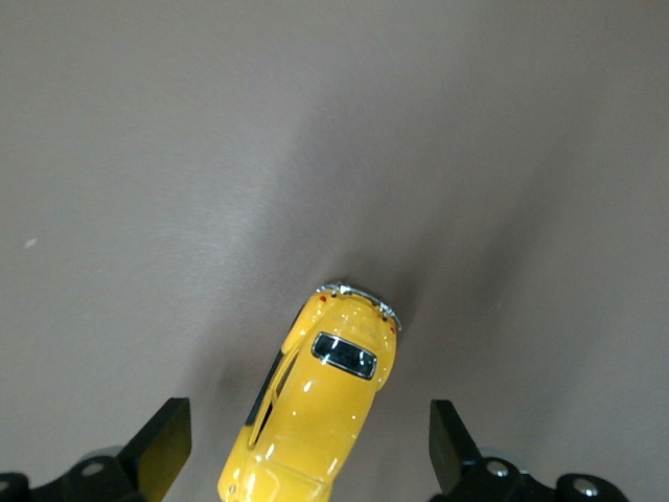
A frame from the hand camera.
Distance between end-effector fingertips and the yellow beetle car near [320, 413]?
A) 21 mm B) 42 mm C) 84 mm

A

